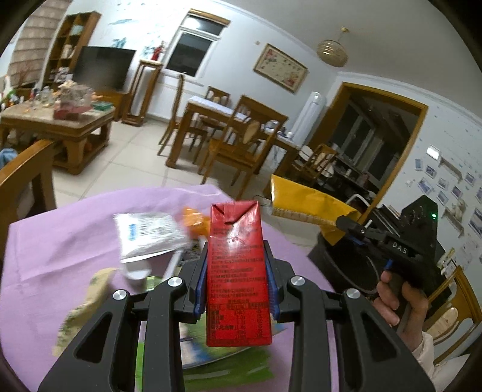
What's the camera depth reading for the orange wrapper? Roughly is fine.
Answer:
approximately 0.27 m
I'm curious how wide the red carton is. Roughly is fine.
Answer:
approximately 0.03 m
